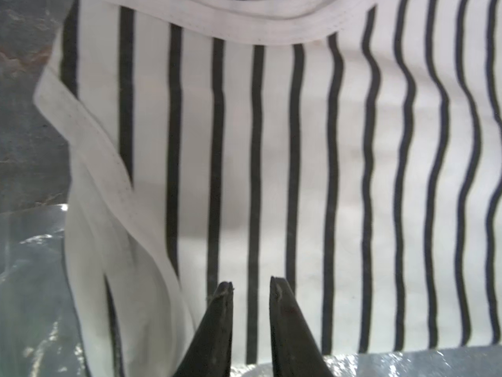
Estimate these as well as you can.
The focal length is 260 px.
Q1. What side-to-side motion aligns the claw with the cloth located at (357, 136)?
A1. 5.3 centimeters to the right

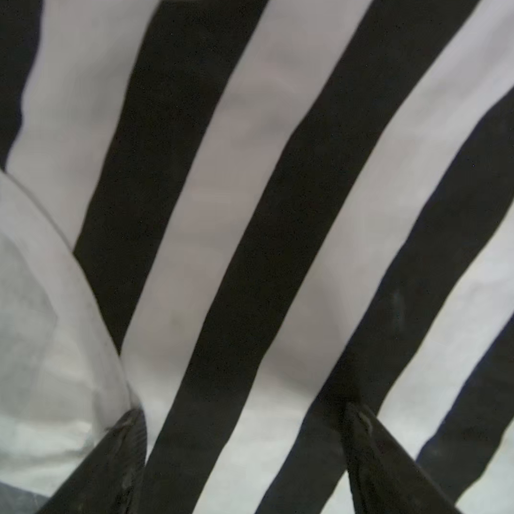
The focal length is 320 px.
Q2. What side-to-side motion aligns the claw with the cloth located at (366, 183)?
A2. 3.2 centimeters to the right

